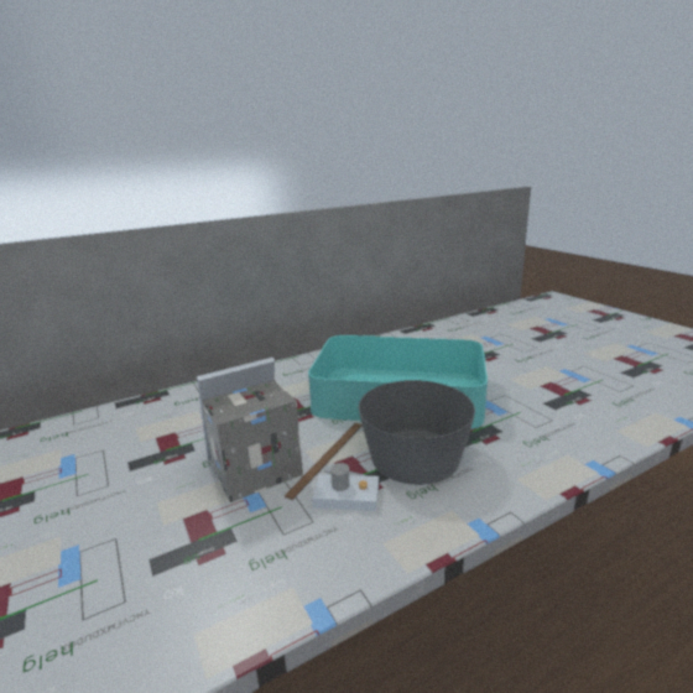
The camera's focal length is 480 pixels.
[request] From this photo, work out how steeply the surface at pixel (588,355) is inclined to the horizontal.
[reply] 0°
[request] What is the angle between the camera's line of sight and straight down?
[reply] 67°
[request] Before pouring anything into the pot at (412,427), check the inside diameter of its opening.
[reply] 0.16m
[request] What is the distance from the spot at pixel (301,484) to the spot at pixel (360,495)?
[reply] 0.09m
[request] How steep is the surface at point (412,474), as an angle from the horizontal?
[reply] 78°
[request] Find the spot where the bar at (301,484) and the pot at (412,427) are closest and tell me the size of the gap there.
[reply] 0.04m
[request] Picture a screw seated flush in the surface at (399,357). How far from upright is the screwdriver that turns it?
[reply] 90°
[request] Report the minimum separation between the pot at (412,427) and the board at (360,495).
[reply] 0.02m
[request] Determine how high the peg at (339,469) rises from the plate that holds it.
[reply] 0.03m
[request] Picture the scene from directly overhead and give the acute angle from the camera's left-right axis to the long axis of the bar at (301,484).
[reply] 61°
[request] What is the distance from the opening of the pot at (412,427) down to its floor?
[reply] 0.08m
